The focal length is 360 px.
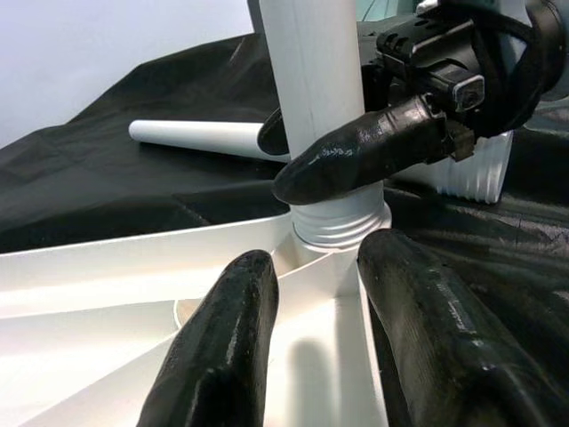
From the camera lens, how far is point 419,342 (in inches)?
2.62

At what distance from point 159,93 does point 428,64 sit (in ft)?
1.437

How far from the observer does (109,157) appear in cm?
39.1

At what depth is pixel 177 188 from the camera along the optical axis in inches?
12.46

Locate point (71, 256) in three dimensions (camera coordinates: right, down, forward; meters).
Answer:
(-0.136, 0.027, 0.225)

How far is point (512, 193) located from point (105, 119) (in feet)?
1.557

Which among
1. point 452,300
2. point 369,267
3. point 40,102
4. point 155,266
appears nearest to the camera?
point 452,300

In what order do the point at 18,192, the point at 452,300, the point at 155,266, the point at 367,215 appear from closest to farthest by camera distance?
1. the point at 452,300
2. the point at 367,215
3. the point at 155,266
4. the point at 18,192

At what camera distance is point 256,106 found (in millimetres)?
423

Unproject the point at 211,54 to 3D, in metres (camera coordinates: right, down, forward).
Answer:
(-0.114, -0.235, 0.533)

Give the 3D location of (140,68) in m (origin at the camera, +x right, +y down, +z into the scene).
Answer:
(-0.222, -0.218, 0.542)

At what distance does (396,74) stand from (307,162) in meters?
0.068

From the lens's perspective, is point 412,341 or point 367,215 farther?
point 367,215

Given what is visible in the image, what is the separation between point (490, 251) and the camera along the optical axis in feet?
0.674

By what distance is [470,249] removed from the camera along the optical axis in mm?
210

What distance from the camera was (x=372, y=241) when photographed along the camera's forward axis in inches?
3.84

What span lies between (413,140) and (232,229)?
0.110m

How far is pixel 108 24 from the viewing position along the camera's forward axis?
1.736 feet

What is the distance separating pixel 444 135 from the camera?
0.478 feet

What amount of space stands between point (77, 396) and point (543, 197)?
0.877ft

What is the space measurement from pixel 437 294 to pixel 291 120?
0.116 meters

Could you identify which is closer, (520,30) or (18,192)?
(520,30)

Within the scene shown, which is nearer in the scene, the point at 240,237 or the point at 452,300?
the point at 452,300
